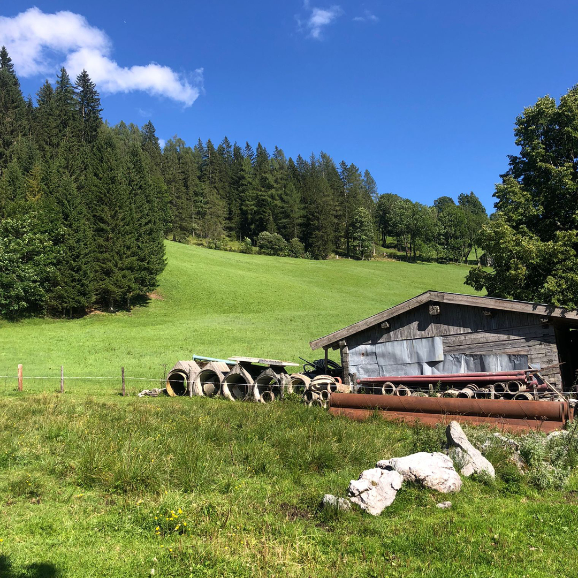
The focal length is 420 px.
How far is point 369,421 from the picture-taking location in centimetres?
1169

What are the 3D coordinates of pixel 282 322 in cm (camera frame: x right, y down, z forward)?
(-65, 324, 4078)

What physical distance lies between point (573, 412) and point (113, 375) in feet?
72.6

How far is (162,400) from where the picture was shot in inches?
687

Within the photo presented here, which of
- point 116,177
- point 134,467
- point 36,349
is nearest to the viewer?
point 134,467

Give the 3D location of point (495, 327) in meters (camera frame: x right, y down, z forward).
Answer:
(7.07, 1.33, 14.42)

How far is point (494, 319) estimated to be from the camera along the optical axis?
47.5 feet

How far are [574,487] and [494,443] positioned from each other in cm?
152

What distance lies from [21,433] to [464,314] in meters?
13.7

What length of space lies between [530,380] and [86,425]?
1288 centimetres

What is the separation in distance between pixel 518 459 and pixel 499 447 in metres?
0.40

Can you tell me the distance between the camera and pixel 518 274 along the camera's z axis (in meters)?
19.8

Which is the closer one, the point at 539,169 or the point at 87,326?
the point at 539,169

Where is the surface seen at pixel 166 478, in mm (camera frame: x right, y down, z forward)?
(-2060, 3195, 7086)

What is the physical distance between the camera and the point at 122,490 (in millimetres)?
6891

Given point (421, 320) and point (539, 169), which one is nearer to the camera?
point (421, 320)

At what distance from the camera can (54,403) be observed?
1473 centimetres

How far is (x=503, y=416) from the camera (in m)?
10.3

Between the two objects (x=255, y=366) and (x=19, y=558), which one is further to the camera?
(x=255, y=366)

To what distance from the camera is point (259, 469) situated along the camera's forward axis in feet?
26.2

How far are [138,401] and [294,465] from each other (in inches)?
426

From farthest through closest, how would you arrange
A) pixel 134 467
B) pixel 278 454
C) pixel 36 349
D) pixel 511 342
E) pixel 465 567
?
pixel 36 349, pixel 511 342, pixel 278 454, pixel 134 467, pixel 465 567

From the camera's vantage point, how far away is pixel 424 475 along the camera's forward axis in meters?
7.00
